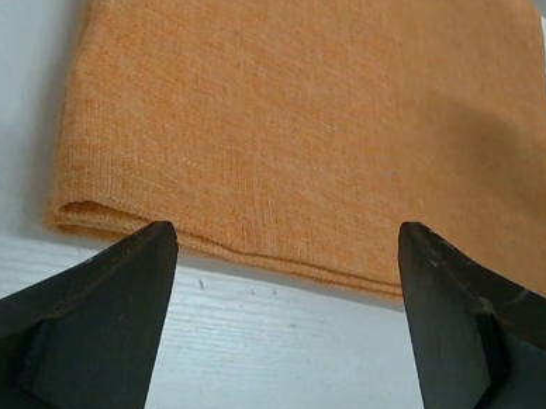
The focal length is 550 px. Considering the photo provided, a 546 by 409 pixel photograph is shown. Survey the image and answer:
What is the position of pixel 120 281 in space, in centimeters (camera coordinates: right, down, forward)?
(-2.9, 1.5, 10.9)

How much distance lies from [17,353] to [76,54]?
0.682 feet

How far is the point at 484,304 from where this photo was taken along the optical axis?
0.286ft

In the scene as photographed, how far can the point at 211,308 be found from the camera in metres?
0.27

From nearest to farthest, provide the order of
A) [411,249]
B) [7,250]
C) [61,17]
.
[411,249], [7,250], [61,17]

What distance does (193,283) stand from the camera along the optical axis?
0.892ft

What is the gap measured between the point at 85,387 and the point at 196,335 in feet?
0.57

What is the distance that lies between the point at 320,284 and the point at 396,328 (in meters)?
0.06

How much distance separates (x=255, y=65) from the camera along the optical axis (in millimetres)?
329

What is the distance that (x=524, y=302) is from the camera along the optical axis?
0.09 meters

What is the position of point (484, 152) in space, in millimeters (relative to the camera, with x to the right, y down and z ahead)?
(179, -44, 451)

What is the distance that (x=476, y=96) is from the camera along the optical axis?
0.47m

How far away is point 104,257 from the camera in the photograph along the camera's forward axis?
0.12 meters

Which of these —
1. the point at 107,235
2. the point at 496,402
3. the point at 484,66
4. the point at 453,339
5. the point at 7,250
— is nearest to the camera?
the point at 496,402

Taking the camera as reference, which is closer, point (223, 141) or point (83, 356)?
point (83, 356)

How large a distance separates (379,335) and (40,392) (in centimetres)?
27.3

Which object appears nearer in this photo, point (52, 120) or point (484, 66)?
point (52, 120)

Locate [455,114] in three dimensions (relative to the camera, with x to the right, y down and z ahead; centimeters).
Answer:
(15.1, -7.4, 44.2)

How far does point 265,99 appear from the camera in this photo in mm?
325

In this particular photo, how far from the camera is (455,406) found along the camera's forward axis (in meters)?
0.10

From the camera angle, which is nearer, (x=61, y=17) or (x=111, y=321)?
(x=111, y=321)

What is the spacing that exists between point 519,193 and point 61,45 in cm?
37.5

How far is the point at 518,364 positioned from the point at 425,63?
0.41 m
